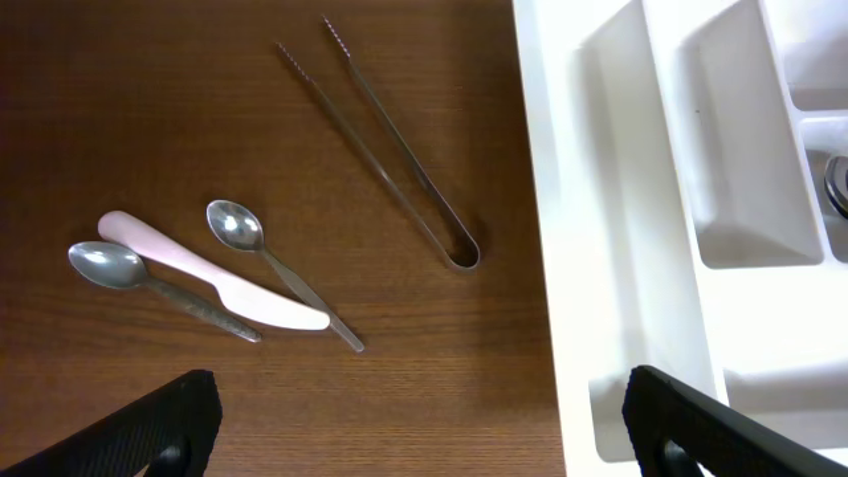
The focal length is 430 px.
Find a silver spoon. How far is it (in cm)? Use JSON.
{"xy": [233, 223], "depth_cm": 28.2}
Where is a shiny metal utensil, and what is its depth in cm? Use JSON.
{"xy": [464, 260], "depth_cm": 30.0}
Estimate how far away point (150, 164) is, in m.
0.309
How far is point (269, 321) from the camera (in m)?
0.285
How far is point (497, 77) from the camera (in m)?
0.333
